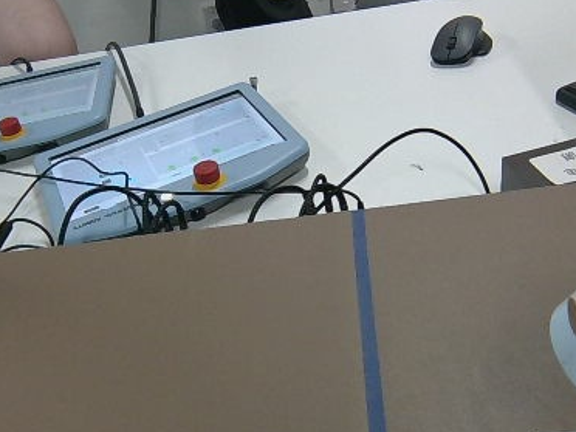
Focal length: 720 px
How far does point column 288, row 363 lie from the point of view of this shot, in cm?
I'd estimate 46.1 centimetres.
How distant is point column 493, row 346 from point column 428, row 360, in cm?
Straight line: 4.1 centimetres.
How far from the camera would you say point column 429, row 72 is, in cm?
Close to 98.1 centimetres.
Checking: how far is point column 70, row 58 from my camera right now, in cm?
The camera is 120.7 centimetres from point column 70, row 58.
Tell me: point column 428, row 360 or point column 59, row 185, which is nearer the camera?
Point column 428, row 360, by the look of it.
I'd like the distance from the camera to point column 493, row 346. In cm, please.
About 44.7 centimetres from the camera.
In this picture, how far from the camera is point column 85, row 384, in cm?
Close to 47.2 centimetres.
